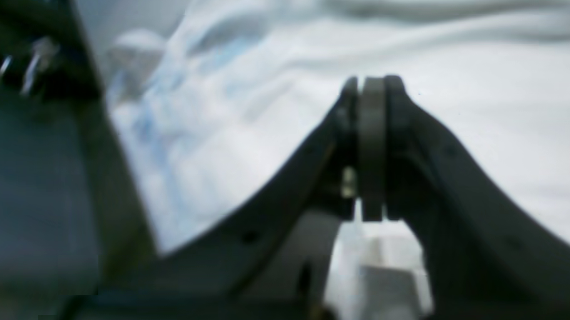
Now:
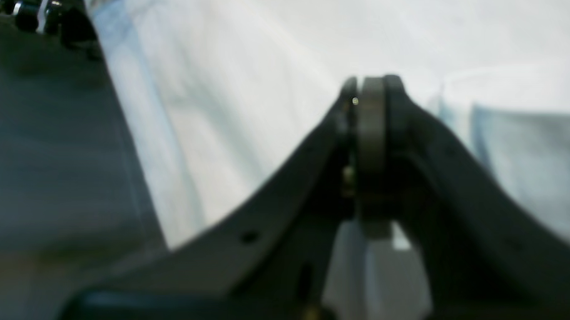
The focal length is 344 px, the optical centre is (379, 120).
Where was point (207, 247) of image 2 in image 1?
on the gripper
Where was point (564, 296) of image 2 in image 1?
on the gripper
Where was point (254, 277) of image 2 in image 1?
on the gripper
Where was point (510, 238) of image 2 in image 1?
on the gripper
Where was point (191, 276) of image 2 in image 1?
on the gripper
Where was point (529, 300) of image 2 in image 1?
on the gripper
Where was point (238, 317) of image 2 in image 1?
on the gripper
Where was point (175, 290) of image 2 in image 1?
on the gripper
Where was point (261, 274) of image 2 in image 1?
on the gripper
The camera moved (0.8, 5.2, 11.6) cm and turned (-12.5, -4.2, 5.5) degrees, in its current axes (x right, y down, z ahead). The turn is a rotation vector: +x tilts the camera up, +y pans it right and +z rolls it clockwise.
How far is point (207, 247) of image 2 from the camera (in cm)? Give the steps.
Match in image 1: it moves with the camera, so can't triangulate
Depth by eye: about 5.6 cm
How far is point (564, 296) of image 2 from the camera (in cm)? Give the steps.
Match in image 1: it moves with the camera, so can't triangulate
Depth by eye: about 4.8 cm
